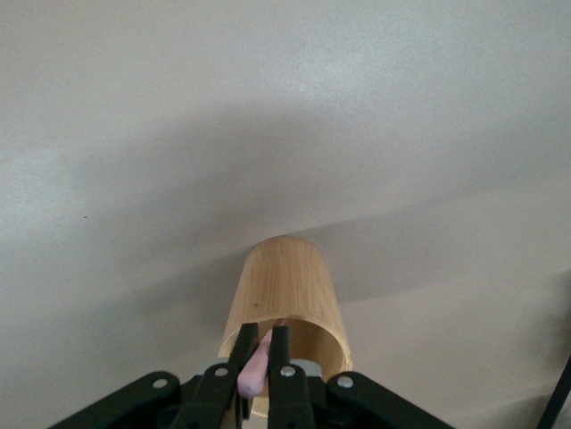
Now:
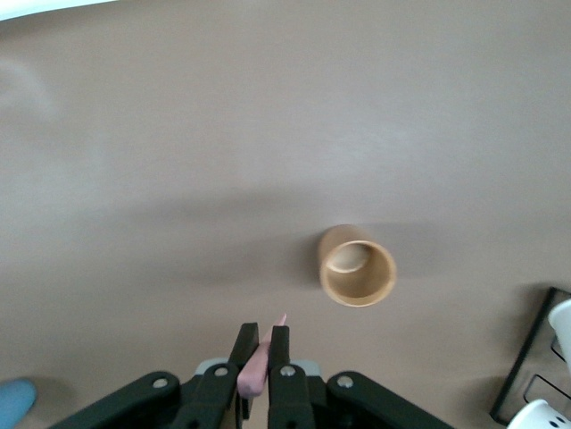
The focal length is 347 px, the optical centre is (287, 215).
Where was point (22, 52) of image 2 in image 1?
out of view
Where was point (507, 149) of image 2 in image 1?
[524, 58]
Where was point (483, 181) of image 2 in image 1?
[487, 125]
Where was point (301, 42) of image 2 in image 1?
out of view
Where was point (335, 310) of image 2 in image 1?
hidden
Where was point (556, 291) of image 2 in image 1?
out of view
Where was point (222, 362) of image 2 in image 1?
on the gripper
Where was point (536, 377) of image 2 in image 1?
out of view
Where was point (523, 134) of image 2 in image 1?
[552, 22]
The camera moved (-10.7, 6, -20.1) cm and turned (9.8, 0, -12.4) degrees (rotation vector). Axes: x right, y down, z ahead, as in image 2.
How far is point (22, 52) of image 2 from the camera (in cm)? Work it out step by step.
Same point in image 1: out of view, so can't triangulate
Depth ≈ 50.3 cm
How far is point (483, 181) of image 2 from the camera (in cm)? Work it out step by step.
Same point in image 1: (487, 125)
Lens distortion: small
With the camera's turn undone = (487, 125) rotated by (-9.8, 0, 12.4) degrees = (491, 229)
Parallax in y = 229 − 181 = 48 px
Pixels from centre = 229 − 215 = 14 px
Depth = (focal length × move down − pixels from centre × move ahead) / parallax = (347 × 6 − 14 × (-20.1)) / 48 = (2082 − (-281.4)) / 48 = 2363.4 / 48 = 49.2 cm
